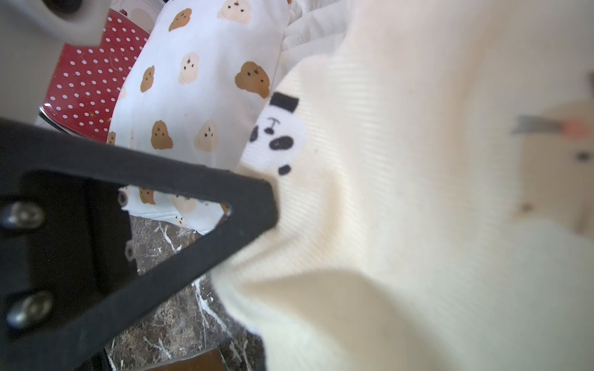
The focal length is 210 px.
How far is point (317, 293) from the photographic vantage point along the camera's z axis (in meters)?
0.063

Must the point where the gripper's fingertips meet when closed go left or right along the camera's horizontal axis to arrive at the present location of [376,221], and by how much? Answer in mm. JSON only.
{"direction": "right", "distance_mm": 22}

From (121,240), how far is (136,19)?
0.776 meters

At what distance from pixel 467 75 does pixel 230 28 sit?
25.5 centimetres

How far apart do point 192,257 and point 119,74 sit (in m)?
0.556

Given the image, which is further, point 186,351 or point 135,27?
point 135,27

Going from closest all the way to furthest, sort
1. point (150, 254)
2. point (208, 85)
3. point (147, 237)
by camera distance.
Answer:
point (208, 85) < point (150, 254) < point (147, 237)

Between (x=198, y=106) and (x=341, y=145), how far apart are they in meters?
0.214

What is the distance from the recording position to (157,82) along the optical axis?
26.4 cm

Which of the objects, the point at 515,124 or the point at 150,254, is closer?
the point at 515,124

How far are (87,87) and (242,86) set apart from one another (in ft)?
1.350

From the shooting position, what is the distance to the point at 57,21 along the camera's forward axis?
2.96 inches

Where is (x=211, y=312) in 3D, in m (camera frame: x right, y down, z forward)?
(-0.092, 0.133, 0.232)

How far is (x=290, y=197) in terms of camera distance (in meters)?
0.073

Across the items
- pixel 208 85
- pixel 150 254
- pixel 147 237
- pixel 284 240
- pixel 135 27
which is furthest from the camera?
pixel 135 27

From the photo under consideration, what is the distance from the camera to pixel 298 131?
0.077 metres

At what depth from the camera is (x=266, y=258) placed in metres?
0.071

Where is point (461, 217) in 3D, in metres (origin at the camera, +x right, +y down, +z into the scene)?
(0.039, 0.007, 0.049)

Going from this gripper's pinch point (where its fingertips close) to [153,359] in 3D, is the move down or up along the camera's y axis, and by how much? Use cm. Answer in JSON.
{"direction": "down", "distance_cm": 15.2}

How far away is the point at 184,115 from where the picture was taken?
23.6 cm

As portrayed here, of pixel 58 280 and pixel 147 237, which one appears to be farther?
pixel 147 237

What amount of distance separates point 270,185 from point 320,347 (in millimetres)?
48

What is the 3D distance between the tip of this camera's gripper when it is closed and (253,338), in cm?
13.5

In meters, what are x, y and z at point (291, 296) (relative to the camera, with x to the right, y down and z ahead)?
(-0.001, 0.032, 0.064)

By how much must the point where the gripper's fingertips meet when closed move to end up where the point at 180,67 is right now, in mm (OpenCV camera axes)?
(-136, -180, 151)

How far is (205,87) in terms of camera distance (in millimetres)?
228

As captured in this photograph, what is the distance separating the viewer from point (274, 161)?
0.256 feet
